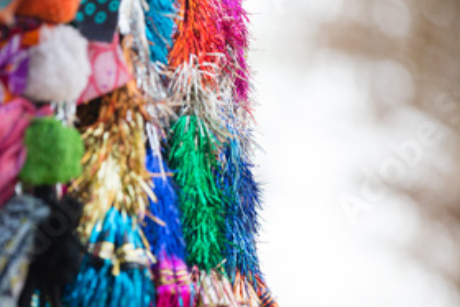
dist the blue tassel at (x=240, y=210) to the green tassel at (x=197, y=191)? Answer in a sentence.
I'd say 40 millimetres.

distance point (x=46, y=150) and point (x=170, y=222)
Tell me briefly.
About 107 millimetres apart.

Measure the straight-line distance from point (x=28, y=68) to point (x=0, y=304). Tell me briefly.
~123 millimetres

Which of the green tassel at (x=197, y=191) or point (x=46, y=150) is the shorter distance from the camera? Answer in a sentence.
Pretty sure it's point (x=46, y=150).

